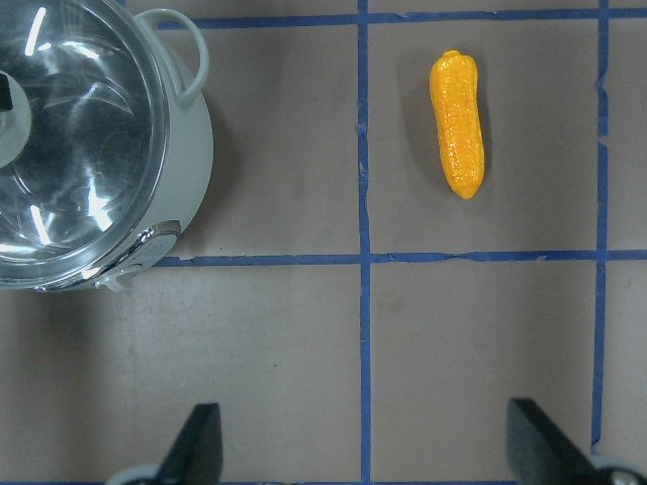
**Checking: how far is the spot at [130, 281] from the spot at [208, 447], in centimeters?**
As the crow flies, the spot at [130, 281] to the spot at [208, 447] is 39.1 cm.

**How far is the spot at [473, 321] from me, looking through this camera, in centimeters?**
The depth at the spot at [473, 321] is 47.5 cm.

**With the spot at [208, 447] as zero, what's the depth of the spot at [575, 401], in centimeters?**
Measured from the camera, the spot at [575, 401] sits behind the spot at [208, 447] by 34.6 cm.

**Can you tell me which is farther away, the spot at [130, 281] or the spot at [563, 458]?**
Of the pair the spot at [130, 281] and the spot at [563, 458], the one farther out is the spot at [130, 281].

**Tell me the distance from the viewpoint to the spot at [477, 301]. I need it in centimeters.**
From the viewpoint of this photo, the spot at [477, 301] is 47.4 cm away.

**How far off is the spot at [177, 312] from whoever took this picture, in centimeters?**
From the viewpoint of this photo, the spot at [177, 312] is 48.3 cm away.

